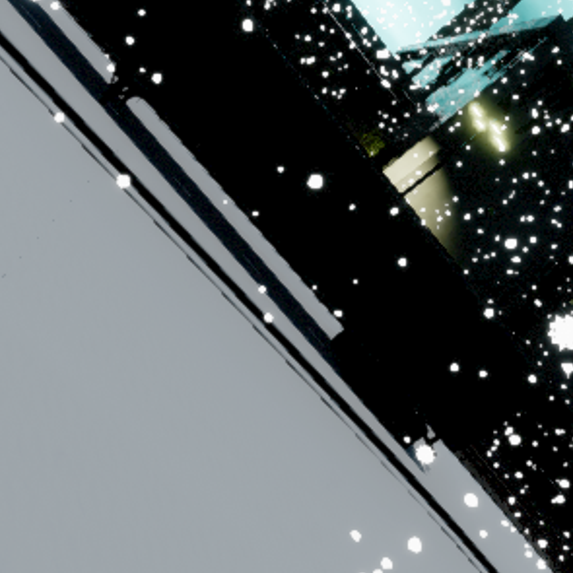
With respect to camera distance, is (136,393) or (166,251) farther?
(166,251)

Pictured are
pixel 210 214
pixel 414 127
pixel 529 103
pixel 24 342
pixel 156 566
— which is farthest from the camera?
pixel 414 127

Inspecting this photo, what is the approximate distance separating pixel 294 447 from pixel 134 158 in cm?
674

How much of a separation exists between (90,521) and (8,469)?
79 cm

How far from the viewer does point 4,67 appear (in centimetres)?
1025

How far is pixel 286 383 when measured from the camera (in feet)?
39.4

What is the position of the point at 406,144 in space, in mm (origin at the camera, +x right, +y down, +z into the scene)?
(6558, -8109, 36751)

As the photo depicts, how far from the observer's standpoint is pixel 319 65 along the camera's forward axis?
3385 centimetres

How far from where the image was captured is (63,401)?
17.5ft

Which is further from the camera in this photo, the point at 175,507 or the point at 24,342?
the point at 175,507

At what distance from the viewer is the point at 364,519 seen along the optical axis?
34.4 ft

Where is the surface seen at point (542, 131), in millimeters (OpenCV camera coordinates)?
(12864, -8038, 34277)

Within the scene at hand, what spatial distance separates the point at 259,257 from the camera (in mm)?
17138

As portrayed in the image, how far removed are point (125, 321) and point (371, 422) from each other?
877 centimetres

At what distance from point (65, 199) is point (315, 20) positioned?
3604 cm

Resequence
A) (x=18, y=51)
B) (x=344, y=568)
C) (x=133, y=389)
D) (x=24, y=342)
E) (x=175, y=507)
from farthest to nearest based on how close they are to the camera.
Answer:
1. (x=18, y=51)
2. (x=344, y=568)
3. (x=133, y=389)
4. (x=175, y=507)
5. (x=24, y=342)

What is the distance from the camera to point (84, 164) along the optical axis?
10422mm

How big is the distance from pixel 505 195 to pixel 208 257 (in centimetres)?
2639

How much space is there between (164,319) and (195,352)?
67 cm

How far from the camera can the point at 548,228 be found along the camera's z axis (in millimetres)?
35807

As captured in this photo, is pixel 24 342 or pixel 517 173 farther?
pixel 517 173

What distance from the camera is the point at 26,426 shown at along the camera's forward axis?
4.67 metres

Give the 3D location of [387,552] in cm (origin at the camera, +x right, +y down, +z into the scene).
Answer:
(155, 428, 1037)
